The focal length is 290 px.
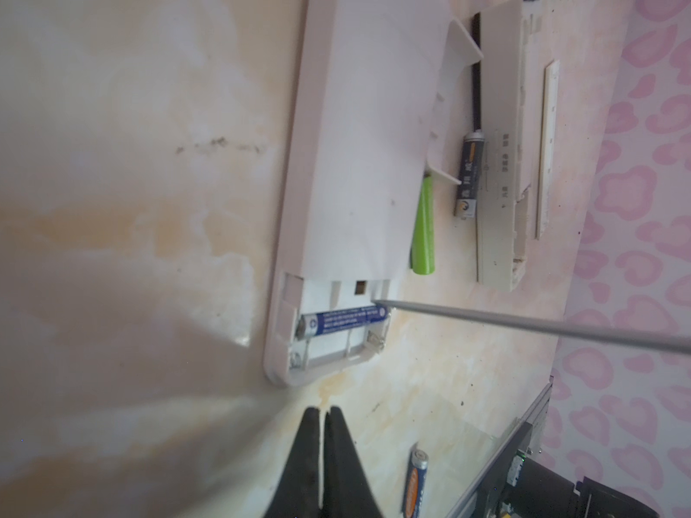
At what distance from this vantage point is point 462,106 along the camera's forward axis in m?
0.159

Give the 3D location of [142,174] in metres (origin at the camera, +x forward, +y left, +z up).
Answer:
(0.059, 0.044, 0.017)

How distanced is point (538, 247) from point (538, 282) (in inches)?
2.04

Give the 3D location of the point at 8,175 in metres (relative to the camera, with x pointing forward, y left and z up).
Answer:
(0.045, 0.058, 0.014)

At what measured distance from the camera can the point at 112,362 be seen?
6.0 cm

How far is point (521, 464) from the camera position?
1.239 ft

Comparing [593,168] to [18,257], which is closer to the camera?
[18,257]

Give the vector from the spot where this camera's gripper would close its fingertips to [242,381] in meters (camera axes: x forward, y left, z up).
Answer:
(-0.008, 0.023, 0.016)

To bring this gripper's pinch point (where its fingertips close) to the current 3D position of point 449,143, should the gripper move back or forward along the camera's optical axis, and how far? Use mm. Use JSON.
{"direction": "forward", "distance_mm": 61}

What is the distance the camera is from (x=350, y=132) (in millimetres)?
81

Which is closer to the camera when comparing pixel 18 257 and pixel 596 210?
pixel 18 257

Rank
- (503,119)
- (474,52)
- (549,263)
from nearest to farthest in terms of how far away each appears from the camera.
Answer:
1. (474,52)
2. (503,119)
3. (549,263)

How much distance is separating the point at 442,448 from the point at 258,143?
0.785 feet

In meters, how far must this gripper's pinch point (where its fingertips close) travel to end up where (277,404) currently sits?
0.016

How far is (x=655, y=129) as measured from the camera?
556mm

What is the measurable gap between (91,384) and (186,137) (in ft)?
0.181

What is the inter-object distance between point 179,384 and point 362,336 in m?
0.067

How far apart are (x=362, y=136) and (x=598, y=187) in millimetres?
710

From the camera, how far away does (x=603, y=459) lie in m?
0.588

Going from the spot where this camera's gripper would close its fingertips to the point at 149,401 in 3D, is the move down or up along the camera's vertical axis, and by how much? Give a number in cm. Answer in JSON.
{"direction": "up", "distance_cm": 1.8}

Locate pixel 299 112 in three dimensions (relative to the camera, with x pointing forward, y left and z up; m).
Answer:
(0.081, 0.013, 0.039)

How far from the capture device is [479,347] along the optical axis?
0.811 feet

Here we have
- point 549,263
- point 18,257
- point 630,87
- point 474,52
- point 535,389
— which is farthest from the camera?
point 630,87

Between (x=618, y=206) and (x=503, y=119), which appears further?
(x=618, y=206)

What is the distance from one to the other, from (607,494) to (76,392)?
1.548 ft

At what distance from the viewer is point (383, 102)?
8.8 centimetres

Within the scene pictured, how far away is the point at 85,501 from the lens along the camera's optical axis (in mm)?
61
